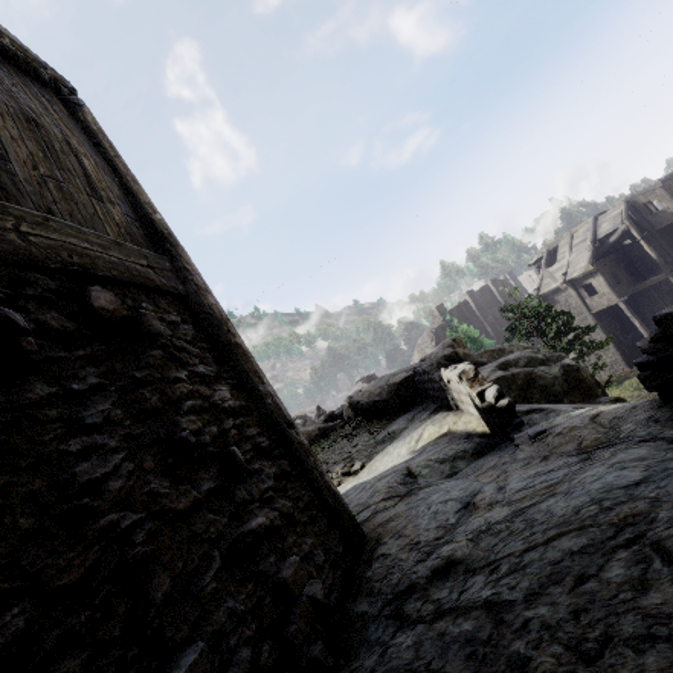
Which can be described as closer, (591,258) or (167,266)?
(167,266)

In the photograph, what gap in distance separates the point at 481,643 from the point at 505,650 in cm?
15

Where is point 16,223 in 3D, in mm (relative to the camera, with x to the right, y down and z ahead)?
(-1745, -612, 2422)

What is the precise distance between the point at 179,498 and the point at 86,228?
1.98 metres

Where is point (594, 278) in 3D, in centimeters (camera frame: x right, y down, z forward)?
(1815, -440, 3694)

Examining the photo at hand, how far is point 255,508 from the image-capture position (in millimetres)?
3134

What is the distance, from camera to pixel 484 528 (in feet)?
11.0

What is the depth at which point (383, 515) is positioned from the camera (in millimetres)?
4622

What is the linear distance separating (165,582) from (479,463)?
138 inches

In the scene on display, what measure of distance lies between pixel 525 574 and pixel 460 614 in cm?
37

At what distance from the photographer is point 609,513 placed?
270 cm

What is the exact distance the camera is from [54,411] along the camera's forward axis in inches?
81.4

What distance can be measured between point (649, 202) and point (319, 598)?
146ft

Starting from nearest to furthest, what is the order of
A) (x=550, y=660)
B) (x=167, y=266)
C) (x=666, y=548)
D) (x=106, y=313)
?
1. (x=550, y=660)
2. (x=666, y=548)
3. (x=106, y=313)
4. (x=167, y=266)

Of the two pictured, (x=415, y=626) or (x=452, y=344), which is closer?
(x=415, y=626)

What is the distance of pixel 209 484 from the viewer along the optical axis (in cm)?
284

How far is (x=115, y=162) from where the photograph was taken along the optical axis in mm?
4336

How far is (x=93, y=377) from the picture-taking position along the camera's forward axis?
2.44 m

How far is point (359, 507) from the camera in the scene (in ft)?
17.5

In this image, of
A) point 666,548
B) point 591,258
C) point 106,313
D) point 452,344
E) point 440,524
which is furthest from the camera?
point 591,258

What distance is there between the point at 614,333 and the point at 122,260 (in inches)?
1606

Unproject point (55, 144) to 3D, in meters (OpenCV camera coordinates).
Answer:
(-2.18, -1.49, 3.42)

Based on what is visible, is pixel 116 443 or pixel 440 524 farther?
pixel 440 524
